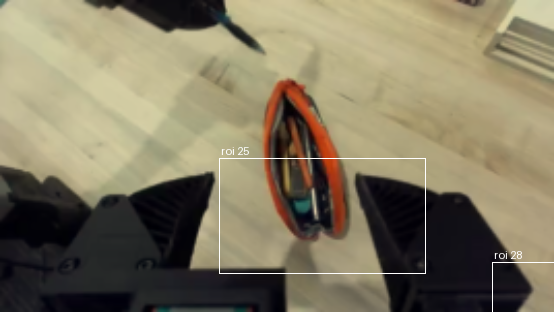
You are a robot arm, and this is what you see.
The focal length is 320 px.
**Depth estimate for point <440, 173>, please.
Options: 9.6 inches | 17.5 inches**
17.5 inches

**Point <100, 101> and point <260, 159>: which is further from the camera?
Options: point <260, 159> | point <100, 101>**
point <100, 101>

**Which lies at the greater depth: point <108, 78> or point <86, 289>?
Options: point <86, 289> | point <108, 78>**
point <108, 78>

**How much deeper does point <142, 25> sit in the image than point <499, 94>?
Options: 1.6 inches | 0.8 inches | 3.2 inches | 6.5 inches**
6.5 inches

